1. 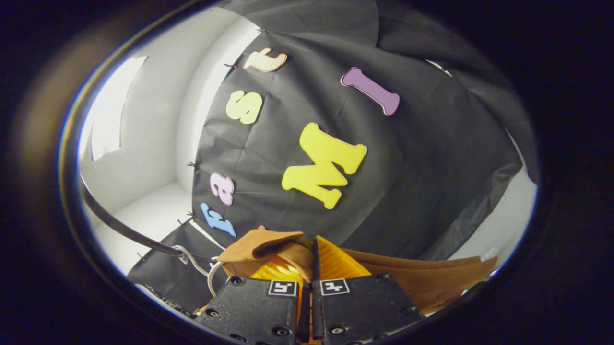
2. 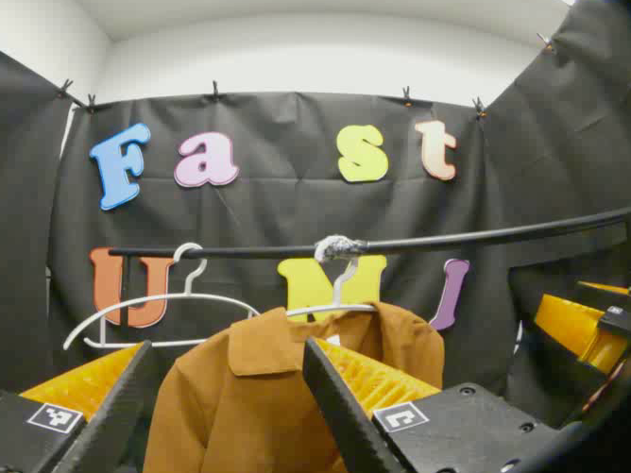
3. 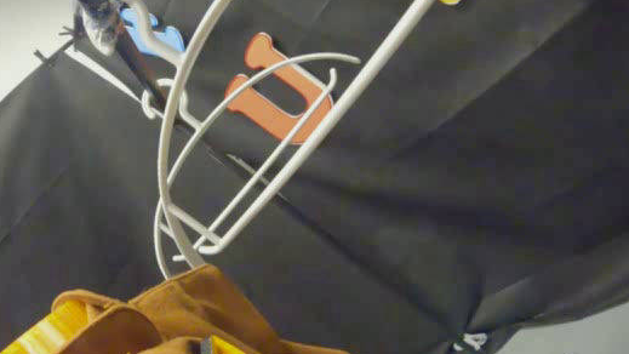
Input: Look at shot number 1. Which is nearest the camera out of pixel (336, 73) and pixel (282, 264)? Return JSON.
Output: {"value": "pixel (282, 264)"}
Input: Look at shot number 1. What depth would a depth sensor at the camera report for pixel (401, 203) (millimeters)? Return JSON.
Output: {"value_mm": 657}
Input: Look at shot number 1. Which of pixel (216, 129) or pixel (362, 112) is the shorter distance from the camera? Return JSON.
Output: {"value": "pixel (362, 112)"}
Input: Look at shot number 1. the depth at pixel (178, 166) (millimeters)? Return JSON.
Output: {"value_mm": 1512}
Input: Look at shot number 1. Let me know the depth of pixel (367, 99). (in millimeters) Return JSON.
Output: {"value_mm": 582}
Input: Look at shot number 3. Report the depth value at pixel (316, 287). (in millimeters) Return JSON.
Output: {"value_mm": 1136}
